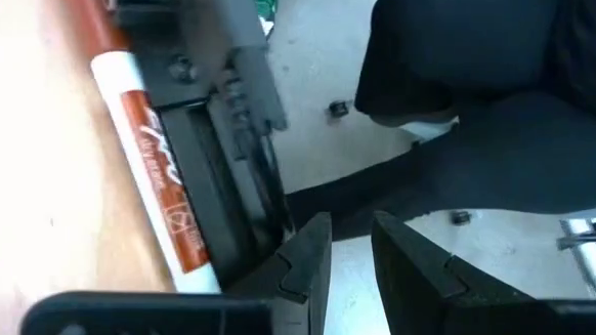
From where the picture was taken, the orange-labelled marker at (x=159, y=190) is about 3.4 inches away.
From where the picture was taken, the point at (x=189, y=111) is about 3.7 inches away.
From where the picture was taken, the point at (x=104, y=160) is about 3.7 inches away.
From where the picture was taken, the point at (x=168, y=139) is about 3.6 inches away.
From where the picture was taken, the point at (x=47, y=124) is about 3.6 inches away.
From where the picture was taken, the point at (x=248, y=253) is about 3.8 inches away.
